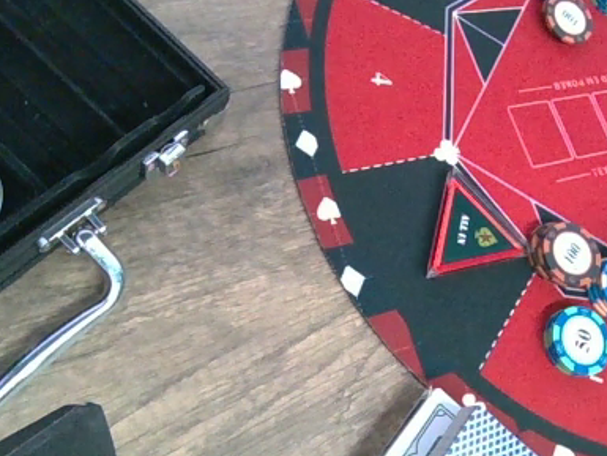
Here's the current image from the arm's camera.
In this photo, the way the case seen at [78, 93] must go, left or right, to reach the triangle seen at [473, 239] is right.
In image terms, the vertical direction the case seen at [78, 93] must move to reach the triangle is down.
